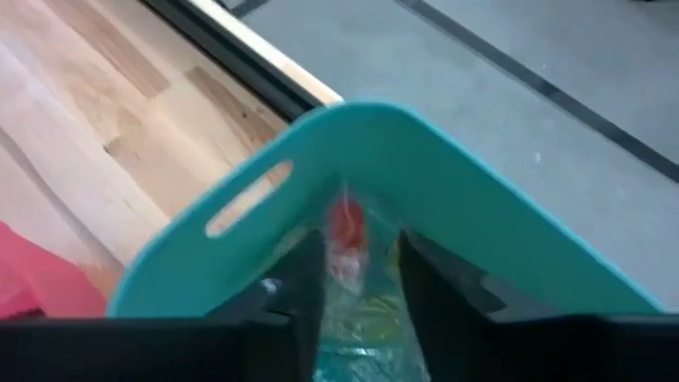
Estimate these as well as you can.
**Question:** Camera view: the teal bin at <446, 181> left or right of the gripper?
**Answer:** right

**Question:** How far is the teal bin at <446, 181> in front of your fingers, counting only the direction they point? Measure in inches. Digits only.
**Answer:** 2.1

